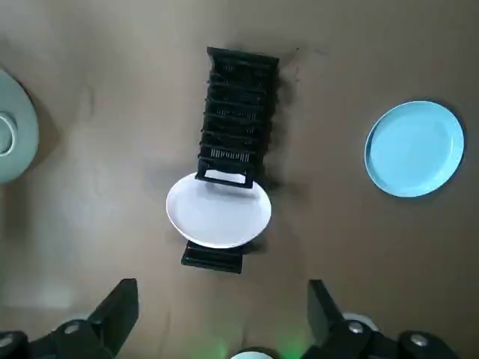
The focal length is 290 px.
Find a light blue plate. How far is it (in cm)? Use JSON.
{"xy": [415, 143], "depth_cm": 56.0}
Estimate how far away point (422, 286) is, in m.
0.64
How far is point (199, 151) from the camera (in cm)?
58.8
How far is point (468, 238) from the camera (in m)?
0.61
